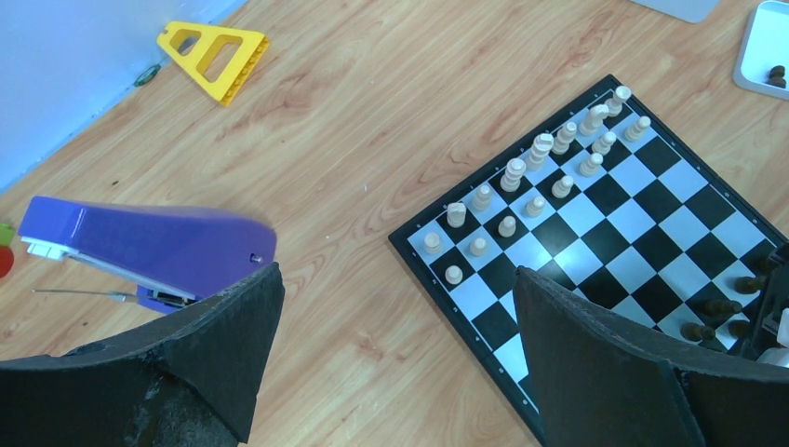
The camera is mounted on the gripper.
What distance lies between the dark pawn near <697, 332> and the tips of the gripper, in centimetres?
30.1 centimetres

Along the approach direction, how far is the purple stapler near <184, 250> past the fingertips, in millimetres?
93 millimetres

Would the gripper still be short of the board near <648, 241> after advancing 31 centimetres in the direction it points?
nope

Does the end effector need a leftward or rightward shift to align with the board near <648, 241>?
right

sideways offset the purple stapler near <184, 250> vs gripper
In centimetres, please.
left 16.1 centimetres

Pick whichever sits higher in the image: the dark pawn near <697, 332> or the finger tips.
the finger tips

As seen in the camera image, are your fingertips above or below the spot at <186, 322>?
above

